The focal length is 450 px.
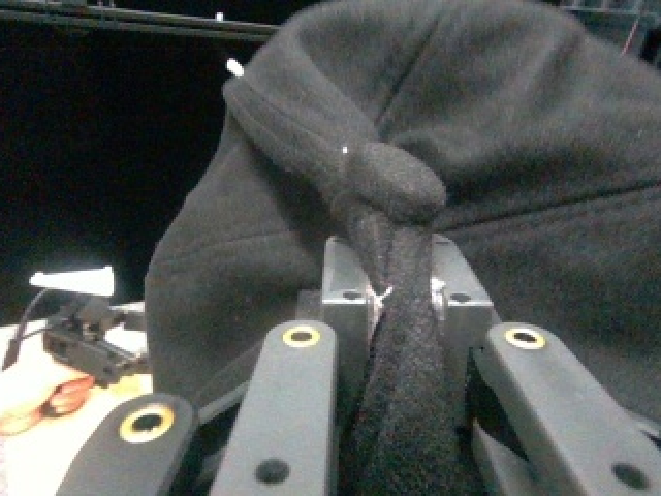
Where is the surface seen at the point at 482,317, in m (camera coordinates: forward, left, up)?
(0.079, -0.027, -0.012)

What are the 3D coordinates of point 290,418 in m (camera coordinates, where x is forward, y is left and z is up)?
(0.057, 0.005, -0.021)

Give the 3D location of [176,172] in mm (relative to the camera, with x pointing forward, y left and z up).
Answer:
(1095, 371, 182)

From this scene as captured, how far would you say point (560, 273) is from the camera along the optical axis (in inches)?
5.97

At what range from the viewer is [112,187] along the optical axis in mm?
1030

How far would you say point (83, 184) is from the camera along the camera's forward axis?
0.997m

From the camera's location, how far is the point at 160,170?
107.0 centimetres

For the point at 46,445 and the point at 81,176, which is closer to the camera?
the point at 46,445

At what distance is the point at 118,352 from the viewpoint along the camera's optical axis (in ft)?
1.553

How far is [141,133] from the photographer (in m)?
1.015

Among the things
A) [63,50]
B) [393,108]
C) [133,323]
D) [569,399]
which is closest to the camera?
[569,399]

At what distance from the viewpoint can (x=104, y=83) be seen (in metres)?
0.935

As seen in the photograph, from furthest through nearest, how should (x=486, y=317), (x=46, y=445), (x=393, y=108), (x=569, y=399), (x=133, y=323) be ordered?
(x=133, y=323)
(x=46, y=445)
(x=393, y=108)
(x=486, y=317)
(x=569, y=399)

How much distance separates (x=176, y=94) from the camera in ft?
3.347

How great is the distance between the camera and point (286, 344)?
0.238 feet

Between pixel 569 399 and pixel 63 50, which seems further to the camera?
pixel 63 50

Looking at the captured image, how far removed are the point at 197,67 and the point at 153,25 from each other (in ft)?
0.417

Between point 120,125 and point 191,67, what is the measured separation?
0.658 feet

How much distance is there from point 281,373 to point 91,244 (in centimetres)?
113.4

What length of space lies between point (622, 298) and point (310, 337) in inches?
4.97

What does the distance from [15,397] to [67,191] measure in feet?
2.098

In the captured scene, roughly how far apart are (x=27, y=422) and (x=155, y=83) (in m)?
0.751

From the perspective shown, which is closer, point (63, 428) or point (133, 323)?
point (63, 428)
